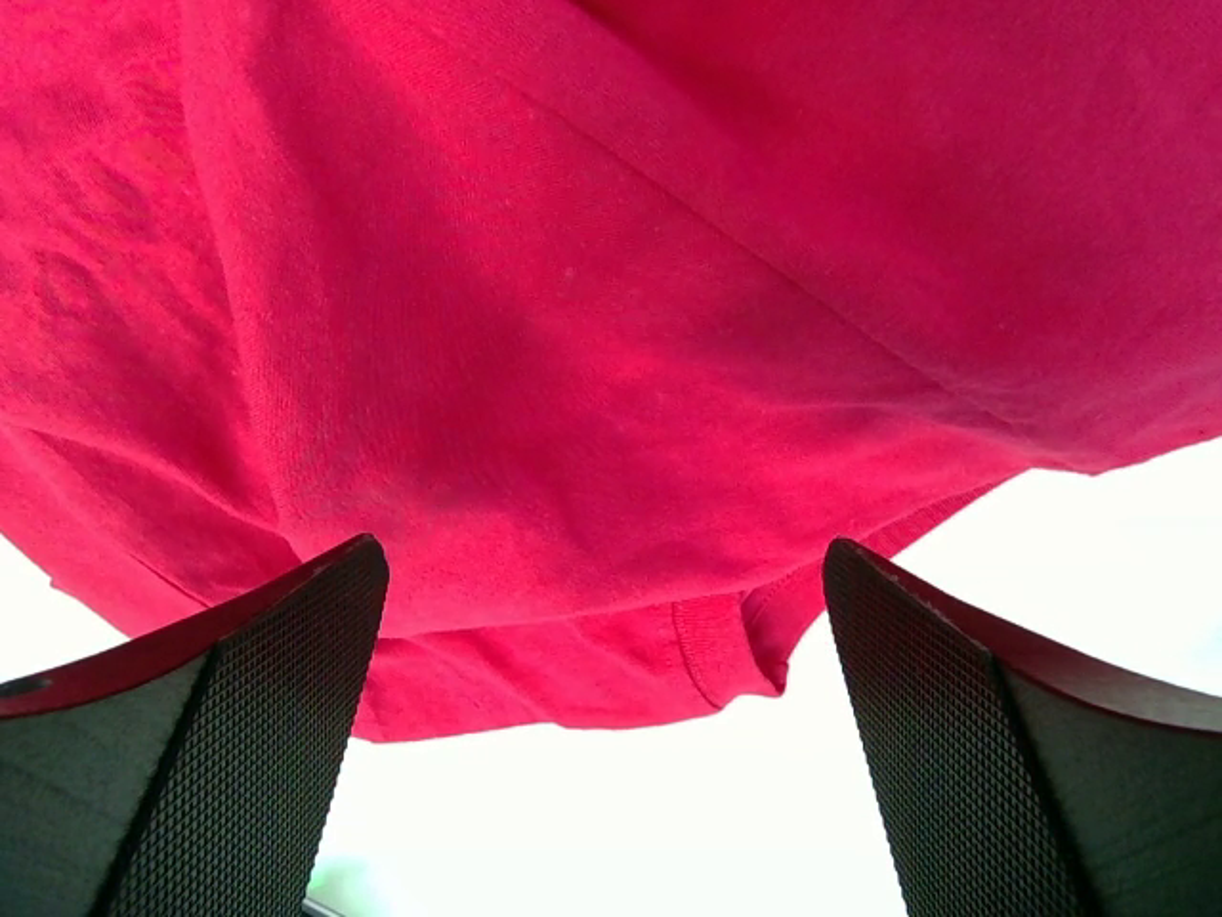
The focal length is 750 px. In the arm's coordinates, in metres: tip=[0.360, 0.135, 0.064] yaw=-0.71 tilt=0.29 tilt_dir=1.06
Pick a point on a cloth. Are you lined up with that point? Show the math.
Cloth: at (608, 304)
Going straight down, the gripper lands at: (609, 461)
Gap right in the picture ≈ -0.001 m
Gap up in the picture ≈ 0.038 m
Picture right, in the arm's axes = (cos(yaw), sin(yaw)) = (cos(-0.71), sin(-0.71)) = (0.758, -0.652)
Picture up, in the arm's axes = (-sin(yaw), cos(yaw)) = (0.652, 0.758)
Move = gap right × picture right + gap up × picture up = -0.001 × (0.758, -0.652) + 0.038 × (0.652, 0.758) = (0.024, 0.029) m
Goal = tip + move = (0.360, 0.135) + (0.024, 0.029) = (0.384, 0.164) m
Length of the move = √(0.024² + 0.029²) = 0.038 m
Lined up (within 0.02 m)? 0.038 ≥ 0.02, so no
